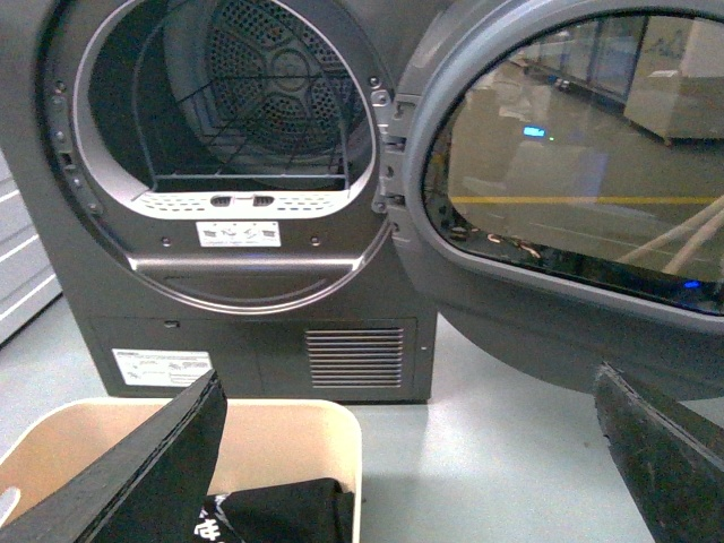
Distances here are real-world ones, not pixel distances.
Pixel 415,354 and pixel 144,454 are 67.8 centimeters apart.
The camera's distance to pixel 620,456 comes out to 9.0 centimeters.
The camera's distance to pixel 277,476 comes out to 57.8 centimeters.
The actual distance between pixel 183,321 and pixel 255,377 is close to 15.1 centimeters.
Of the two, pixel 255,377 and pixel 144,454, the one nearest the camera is pixel 144,454.
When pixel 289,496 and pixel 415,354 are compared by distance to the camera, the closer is pixel 289,496.
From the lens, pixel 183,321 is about 69.8 centimeters away.
